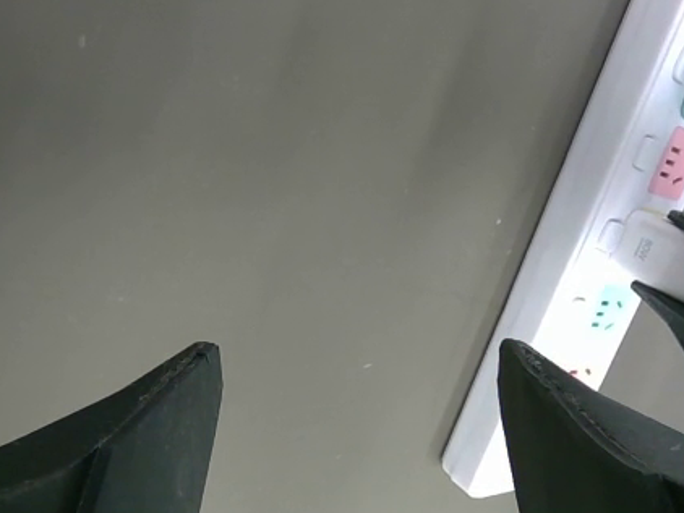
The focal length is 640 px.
distance point (454, 75) and point (495, 321)
a: 9.5 centimeters b: 19.5 centimeters c: 13.7 centimeters
c

For this image, is point (532, 254) less than 80 centimeters away from the camera?
a: Yes b: No
a

Does point (495, 321) fall at a range of less than 20 centimeters from the camera?
a: No b: Yes
a

